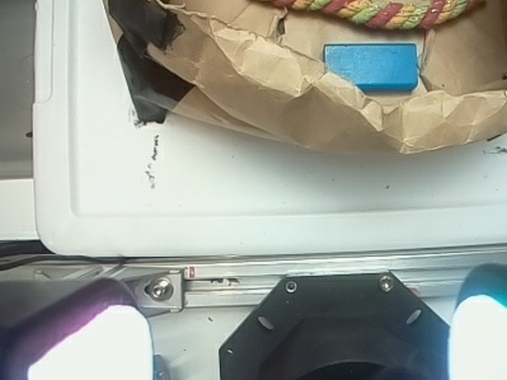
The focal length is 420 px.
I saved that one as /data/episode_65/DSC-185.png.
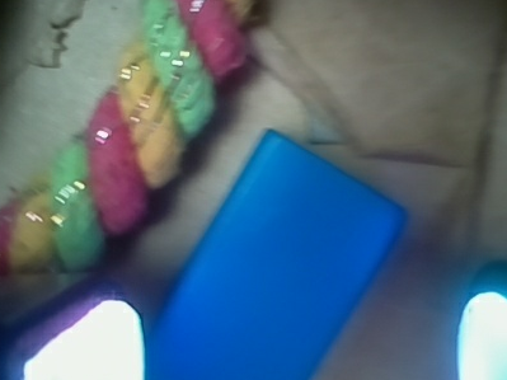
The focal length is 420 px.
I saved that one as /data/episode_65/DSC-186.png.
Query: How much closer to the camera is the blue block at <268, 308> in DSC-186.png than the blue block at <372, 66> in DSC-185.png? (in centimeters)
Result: 19.1cm
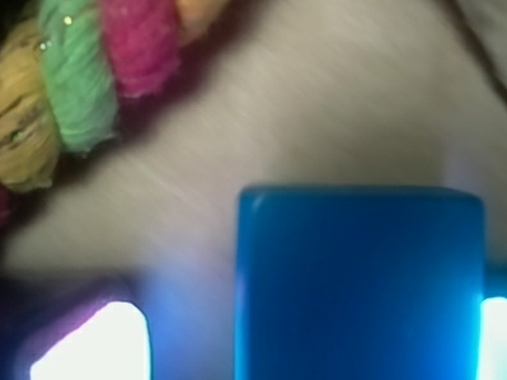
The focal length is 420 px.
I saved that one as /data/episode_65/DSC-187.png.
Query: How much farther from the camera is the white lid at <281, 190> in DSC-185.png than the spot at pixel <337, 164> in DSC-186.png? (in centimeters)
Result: 20.5cm
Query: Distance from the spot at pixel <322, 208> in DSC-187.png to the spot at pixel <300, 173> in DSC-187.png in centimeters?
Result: around 2.2cm
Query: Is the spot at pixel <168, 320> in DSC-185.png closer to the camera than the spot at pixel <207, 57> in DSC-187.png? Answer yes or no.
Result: no
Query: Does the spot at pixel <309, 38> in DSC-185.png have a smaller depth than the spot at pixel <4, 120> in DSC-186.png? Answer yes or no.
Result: no
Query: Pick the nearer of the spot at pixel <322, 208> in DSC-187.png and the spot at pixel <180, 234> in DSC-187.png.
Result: the spot at pixel <322, 208> in DSC-187.png
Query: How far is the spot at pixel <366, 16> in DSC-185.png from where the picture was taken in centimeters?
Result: around 26.7cm
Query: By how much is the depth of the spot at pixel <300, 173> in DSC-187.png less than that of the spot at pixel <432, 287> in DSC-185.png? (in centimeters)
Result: 19.8cm
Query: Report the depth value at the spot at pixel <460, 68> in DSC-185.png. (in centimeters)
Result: around 27.4cm
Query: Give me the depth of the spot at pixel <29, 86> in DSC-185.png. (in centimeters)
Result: around 30.9cm
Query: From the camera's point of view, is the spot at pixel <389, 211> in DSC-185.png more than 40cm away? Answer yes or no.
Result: no
